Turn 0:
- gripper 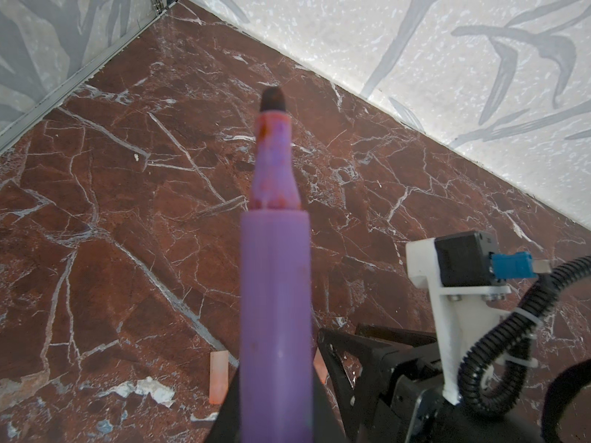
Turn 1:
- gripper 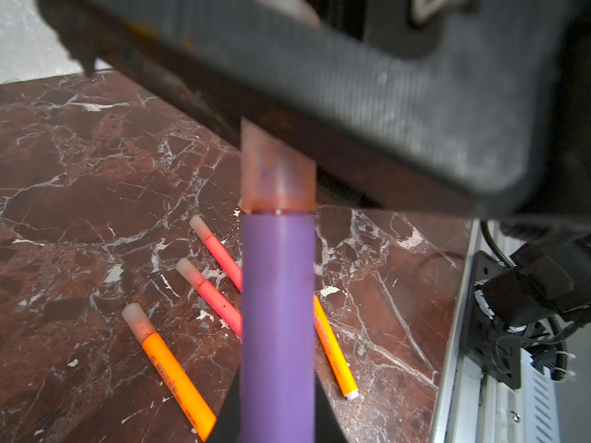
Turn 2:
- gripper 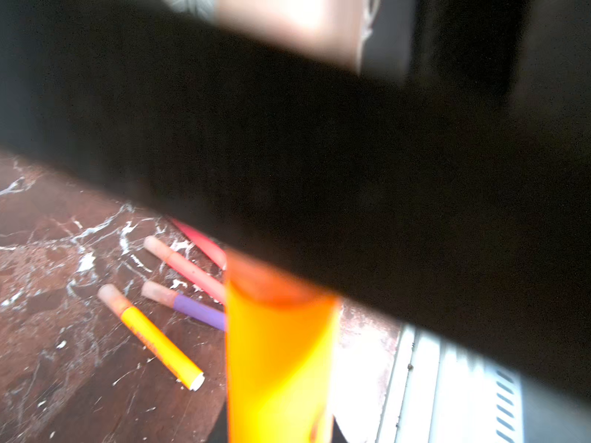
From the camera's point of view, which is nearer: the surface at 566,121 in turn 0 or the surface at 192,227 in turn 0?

surface at 192,227 in turn 0

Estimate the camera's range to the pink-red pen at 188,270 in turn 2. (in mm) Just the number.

265

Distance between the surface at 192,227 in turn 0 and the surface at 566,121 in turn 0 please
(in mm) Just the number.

610

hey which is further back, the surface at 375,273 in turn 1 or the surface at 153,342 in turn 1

surface at 375,273 in turn 1

